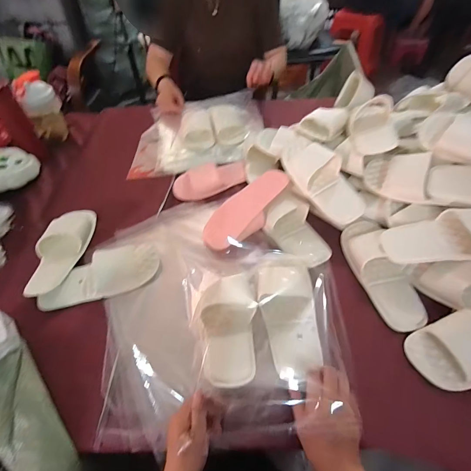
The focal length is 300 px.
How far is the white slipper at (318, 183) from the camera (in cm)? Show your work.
Edge pixels: (293, 137), (351, 223)
Real span parallel to the image plane ≈ 23.0 cm
Span in pixels = √((351 - 293)² + (223 - 137)²) = 104 px
Depth = focal length · real span / span in pixels = 300 · 23.0 / 104 = 66.3 cm
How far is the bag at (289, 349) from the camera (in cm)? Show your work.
Edge pixels: (300, 264), (300, 440)
Real span parallel to the image plane ≈ 29.3 cm
Span in pixels = 440 - 264 = 176 px
Depth = focal length · real span / span in pixels = 300 · 29.3 / 176 = 49.9 cm
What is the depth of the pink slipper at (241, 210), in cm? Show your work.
Edge pixels: (204, 242), (290, 181)
Real span parallel to the image plane ≈ 23.7 cm
Span in pixels = √((290 - 204)² + (242 - 181)²) = 105 px
Depth = focal length · real span / span in pixels = 300 · 23.7 / 105 = 67.7 cm
